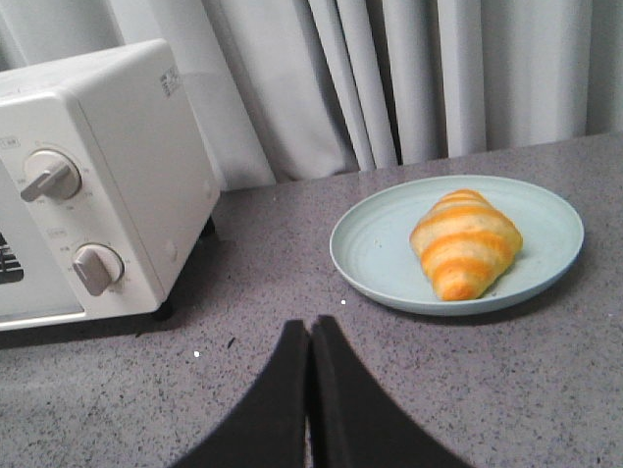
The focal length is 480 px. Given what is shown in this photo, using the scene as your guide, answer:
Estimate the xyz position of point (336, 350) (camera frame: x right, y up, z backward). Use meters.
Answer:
(0.005, -0.023, -0.095)

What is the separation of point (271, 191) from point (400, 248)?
0.774 ft

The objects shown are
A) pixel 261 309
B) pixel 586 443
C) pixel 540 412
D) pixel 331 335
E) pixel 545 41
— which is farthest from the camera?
pixel 545 41

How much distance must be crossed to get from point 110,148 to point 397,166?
0.36 metres

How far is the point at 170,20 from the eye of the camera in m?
0.54

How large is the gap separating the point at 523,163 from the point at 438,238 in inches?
9.29

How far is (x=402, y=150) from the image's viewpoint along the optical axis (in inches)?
24.33

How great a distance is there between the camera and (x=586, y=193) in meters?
0.46

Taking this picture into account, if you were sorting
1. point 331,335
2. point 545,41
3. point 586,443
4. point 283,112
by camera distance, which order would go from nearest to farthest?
1. point 331,335
2. point 586,443
3. point 545,41
4. point 283,112

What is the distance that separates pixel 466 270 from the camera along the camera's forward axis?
13.61 inches

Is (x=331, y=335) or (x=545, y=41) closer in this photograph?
(x=331, y=335)

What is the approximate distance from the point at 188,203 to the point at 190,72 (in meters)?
0.19

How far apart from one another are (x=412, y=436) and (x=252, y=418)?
24mm

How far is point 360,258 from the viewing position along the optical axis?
43.7 cm

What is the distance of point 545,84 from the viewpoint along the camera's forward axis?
0.55 metres

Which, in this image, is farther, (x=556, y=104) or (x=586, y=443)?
(x=556, y=104)

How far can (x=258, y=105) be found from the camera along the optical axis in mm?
627

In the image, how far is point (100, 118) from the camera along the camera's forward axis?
0.34m

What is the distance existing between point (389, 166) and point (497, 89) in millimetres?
155

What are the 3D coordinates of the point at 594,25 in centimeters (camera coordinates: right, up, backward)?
(31.2, 23.1, -52.7)

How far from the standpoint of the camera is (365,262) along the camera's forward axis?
1.417 ft

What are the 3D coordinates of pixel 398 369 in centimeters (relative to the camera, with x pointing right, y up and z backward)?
(5.8, -9.0, -32.3)
